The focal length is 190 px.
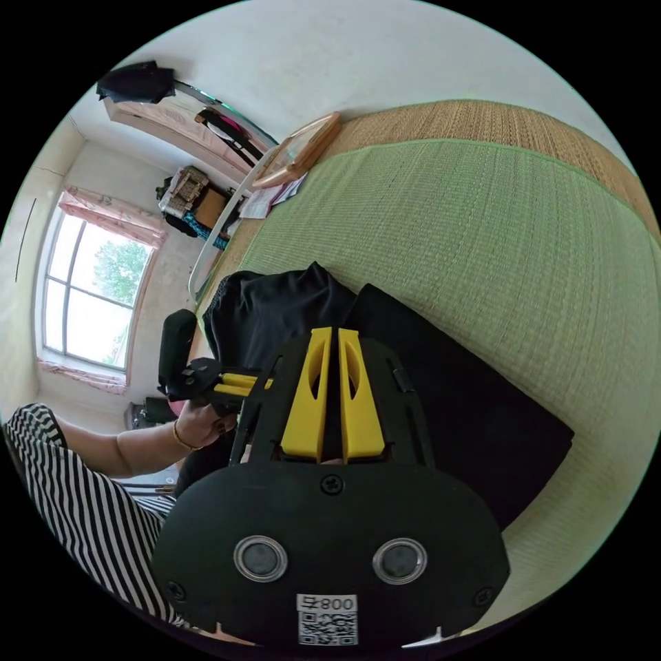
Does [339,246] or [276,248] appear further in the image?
[276,248]

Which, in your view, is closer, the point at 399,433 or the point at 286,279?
the point at 399,433

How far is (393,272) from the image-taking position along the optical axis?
0.282m

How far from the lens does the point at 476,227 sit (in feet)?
0.680

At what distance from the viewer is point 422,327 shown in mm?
217

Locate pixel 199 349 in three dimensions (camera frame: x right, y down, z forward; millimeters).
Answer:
(-2161, 197, 2656)

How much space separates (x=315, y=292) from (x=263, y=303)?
0.149m

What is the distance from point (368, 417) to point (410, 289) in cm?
23.3

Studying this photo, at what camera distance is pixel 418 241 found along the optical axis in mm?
264

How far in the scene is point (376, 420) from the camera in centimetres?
6.9

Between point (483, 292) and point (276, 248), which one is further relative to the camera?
point (276, 248)

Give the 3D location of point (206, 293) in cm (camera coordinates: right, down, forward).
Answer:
(-63.4, -21.3, 82.1)

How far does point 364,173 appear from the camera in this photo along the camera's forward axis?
0.369 meters

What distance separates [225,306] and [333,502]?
0.594m

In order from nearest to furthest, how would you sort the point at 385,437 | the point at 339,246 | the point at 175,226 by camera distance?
the point at 385,437, the point at 339,246, the point at 175,226

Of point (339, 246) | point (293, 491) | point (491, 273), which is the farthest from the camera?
point (339, 246)

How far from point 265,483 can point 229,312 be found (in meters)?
0.558

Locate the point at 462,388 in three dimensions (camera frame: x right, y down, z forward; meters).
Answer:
(0.140, 0.057, 0.182)

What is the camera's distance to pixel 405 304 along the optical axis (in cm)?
26.1

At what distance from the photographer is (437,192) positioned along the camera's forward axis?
0.827 ft

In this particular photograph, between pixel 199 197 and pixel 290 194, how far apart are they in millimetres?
2062

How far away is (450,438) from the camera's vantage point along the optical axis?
17.4 cm

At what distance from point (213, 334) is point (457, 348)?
61.8 centimetres
